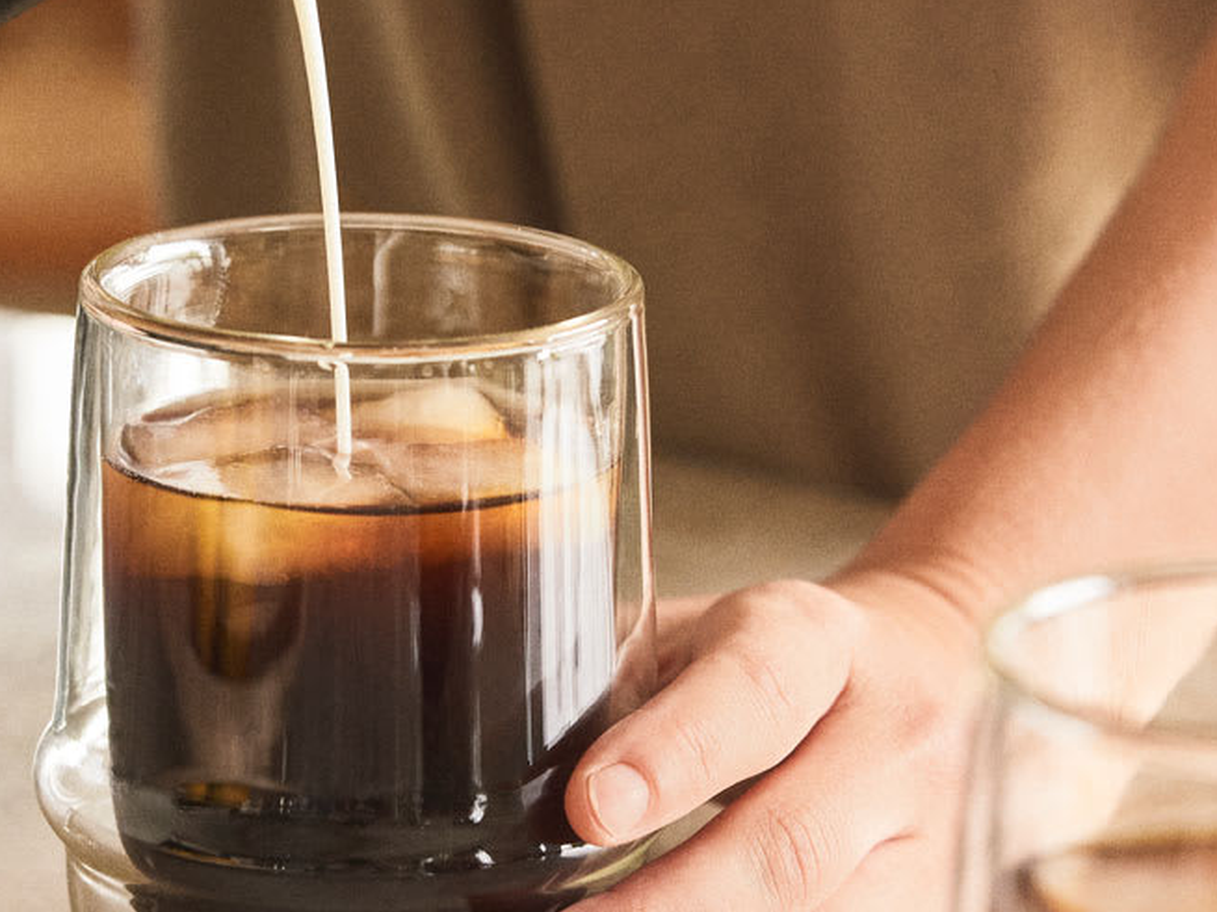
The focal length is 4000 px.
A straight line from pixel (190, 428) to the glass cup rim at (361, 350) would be 3.5 centimetres long.
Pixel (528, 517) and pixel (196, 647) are 5.3 centimetres apart.
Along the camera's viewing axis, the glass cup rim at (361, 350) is 57.0 centimetres out.
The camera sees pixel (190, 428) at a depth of 59.0 centimetres.
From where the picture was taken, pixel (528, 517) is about 58.4 centimetres away.
